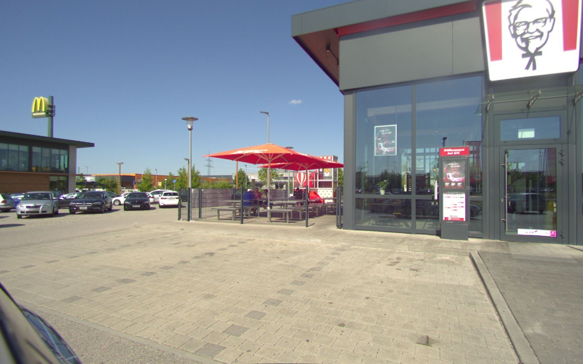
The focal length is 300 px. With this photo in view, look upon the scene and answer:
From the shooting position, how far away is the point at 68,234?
9.45m

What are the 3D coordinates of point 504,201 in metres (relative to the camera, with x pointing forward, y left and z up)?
(7.29, -5.23, -0.49)

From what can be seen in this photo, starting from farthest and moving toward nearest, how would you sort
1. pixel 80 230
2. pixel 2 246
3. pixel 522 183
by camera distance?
pixel 522 183, pixel 80 230, pixel 2 246

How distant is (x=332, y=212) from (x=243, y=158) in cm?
602

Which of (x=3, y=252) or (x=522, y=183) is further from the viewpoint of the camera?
(x=522, y=183)

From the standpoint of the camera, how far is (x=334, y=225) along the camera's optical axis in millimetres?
9995

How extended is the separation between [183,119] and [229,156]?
2.39 metres

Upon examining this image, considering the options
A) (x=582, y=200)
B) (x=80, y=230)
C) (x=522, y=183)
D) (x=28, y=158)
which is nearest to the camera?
(x=582, y=200)

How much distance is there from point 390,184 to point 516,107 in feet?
11.1

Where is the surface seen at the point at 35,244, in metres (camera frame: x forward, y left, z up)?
(7.76, 6.44, -1.59)

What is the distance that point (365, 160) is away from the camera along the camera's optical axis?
28.6ft

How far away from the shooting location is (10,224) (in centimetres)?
1456

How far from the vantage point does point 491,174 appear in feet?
24.3

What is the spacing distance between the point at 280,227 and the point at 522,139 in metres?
6.66

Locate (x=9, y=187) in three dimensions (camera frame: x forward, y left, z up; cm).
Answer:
(4264, 3910, -81)

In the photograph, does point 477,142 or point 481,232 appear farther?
point 477,142

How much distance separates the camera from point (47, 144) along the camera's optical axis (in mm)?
46841

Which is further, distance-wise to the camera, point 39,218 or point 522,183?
point 522,183

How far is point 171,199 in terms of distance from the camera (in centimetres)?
2577

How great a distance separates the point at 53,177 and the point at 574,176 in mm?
59489

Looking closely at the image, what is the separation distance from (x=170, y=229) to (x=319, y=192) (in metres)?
14.6

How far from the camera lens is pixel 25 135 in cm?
4275

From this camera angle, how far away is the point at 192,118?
40.2ft
